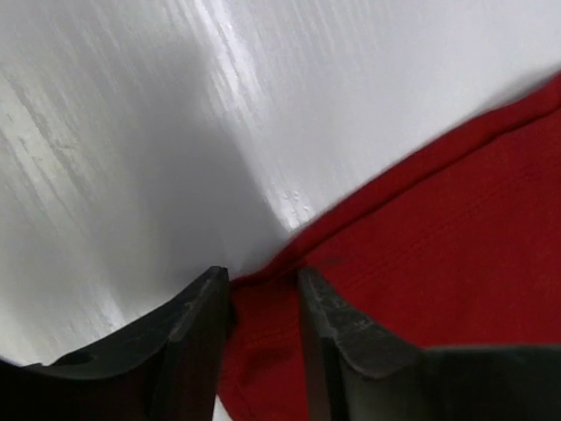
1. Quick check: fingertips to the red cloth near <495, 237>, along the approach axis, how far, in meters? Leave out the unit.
0.020
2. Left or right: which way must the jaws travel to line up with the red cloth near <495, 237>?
right
